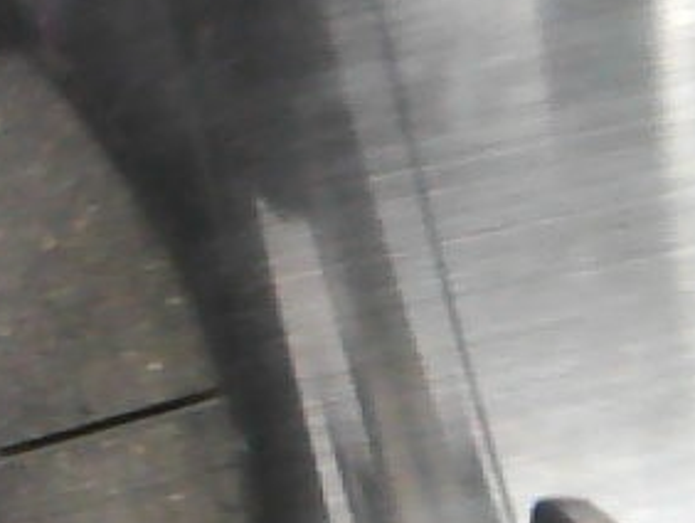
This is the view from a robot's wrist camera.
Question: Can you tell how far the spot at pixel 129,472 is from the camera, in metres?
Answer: Somewhere near 0.163 m.

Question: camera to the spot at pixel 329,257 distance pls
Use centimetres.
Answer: I'd estimate 17.7 cm.

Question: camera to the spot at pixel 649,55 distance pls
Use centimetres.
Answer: It's about 18.4 cm away.

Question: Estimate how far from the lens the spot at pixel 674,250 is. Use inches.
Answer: It's roughly 7.4 in from the lens.

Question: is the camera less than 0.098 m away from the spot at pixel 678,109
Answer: no

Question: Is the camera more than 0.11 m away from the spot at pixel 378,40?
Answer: yes

